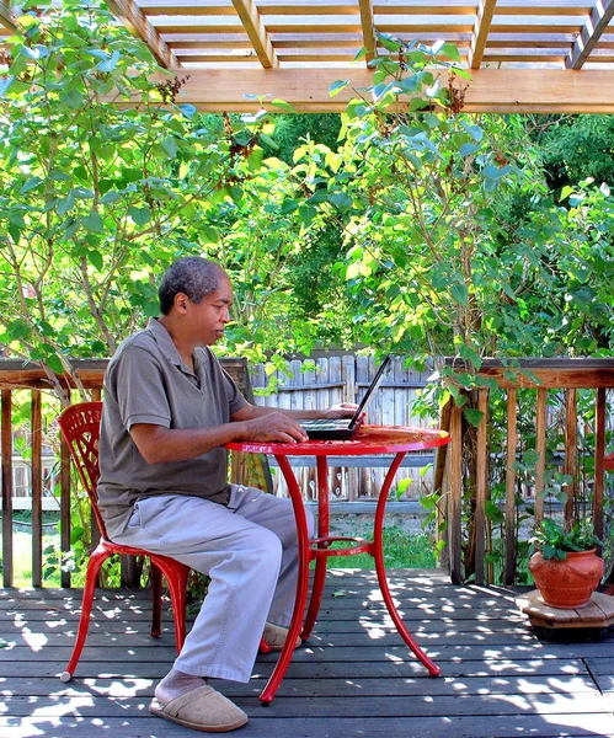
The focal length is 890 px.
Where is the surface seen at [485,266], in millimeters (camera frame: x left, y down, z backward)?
(-699, -403, -3506)

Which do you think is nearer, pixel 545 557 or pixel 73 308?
pixel 545 557

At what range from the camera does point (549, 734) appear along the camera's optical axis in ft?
7.77

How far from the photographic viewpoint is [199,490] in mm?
2795

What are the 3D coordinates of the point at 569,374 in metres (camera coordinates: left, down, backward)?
(-1.10, 0.02, -3.75)

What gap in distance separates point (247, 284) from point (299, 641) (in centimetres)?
195

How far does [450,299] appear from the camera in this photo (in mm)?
3754

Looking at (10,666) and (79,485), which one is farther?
(79,485)

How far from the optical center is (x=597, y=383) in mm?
3750

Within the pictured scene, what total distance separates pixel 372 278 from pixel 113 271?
112 centimetres

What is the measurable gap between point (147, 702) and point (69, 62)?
6.83 ft

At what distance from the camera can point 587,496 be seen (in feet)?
14.2

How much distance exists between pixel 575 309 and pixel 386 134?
142cm

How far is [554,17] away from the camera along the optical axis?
13.0 feet

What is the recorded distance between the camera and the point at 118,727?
8.00ft

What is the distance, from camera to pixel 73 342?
4.27 m

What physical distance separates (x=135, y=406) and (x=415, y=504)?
17.4 ft

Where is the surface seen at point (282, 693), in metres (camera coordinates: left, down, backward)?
(0.07, 0.97, -2.68)

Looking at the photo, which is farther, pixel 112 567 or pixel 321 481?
pixel 112 567

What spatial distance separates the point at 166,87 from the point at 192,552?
5.59 feet

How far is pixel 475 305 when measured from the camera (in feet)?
13.7
